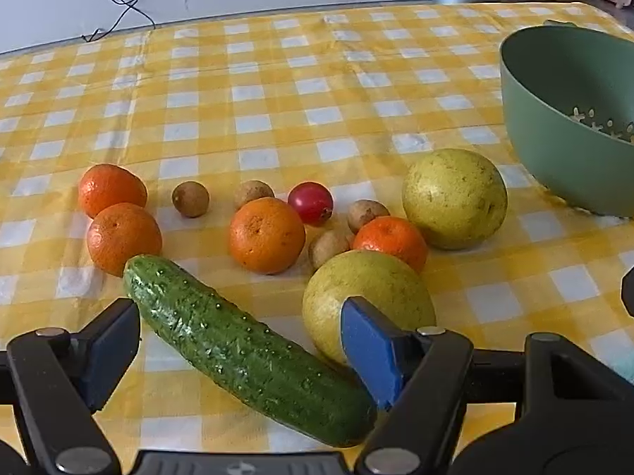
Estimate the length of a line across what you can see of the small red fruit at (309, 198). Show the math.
Physical size: about 3.0 cm
Edge pixels: (298, 184), (327, 219)
Size in pixels = sqrt((327 - 298)^2 + (219 - 184)^2) = 45 px
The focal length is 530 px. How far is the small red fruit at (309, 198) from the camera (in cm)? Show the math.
Depth = focal length * physical size / size in pixels = 530 * 3.0 / 45 = 35.3 cm
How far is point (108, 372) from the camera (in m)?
0.114
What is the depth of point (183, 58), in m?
0.583
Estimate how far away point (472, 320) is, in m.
0.274
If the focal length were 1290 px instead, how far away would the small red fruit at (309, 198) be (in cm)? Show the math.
Depth = focal length * physical size / size in pixels = 1290 * 3.0 / 45 = 86.0 cm
